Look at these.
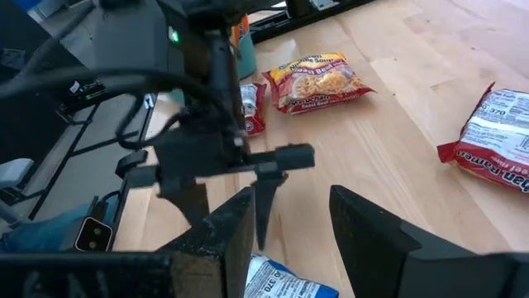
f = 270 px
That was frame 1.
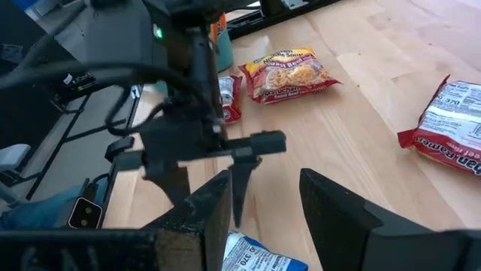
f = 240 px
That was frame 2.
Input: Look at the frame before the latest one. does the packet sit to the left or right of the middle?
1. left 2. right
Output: 2
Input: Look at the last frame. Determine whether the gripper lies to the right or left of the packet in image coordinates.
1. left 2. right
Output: 1
